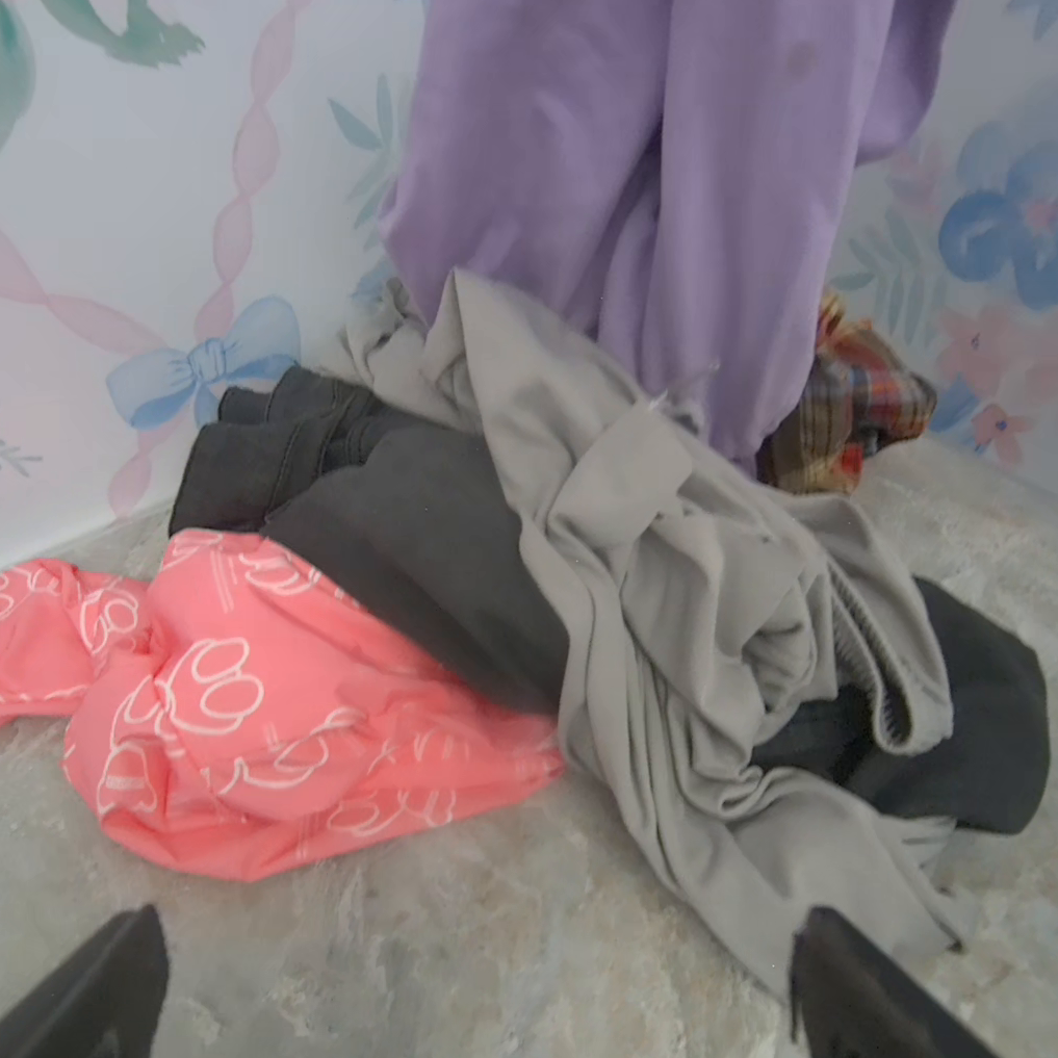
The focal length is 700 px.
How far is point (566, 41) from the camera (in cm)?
28.4
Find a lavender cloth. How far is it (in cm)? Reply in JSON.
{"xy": [696, 54], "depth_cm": 26.7}
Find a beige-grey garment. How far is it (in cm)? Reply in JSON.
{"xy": [724, 592], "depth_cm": 30.2}
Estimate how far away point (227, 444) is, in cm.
40.0
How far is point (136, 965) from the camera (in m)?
0.085
